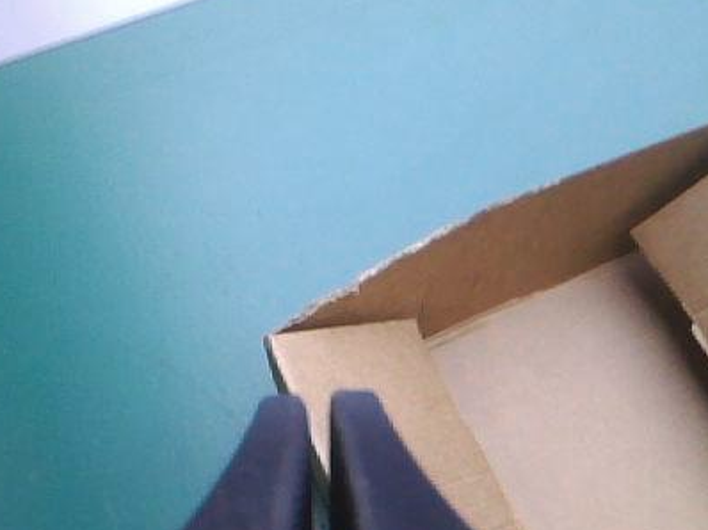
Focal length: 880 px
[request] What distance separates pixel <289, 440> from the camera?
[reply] about 101 millimeters
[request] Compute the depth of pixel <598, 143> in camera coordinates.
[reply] about 572 millimeters
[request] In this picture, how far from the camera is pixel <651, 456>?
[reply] about 481 millimeters
